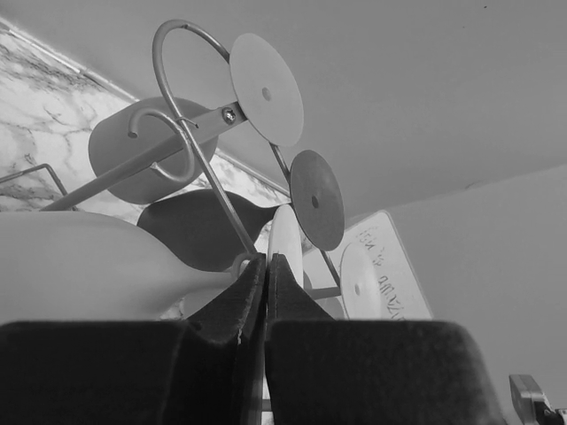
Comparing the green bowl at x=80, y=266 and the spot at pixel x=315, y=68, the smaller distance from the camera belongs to the green bowl at x=80, y=266.
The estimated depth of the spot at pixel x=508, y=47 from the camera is 0.480 m.
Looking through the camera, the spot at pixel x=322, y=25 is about 0.447 m away.
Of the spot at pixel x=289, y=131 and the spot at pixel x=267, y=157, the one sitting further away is the spot at pixel x=267, y=157.
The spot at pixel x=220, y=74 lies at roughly 0.530 m from the camera.
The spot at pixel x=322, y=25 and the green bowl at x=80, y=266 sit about 0.418 m from each other.
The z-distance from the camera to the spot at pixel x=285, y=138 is 0.231 m.
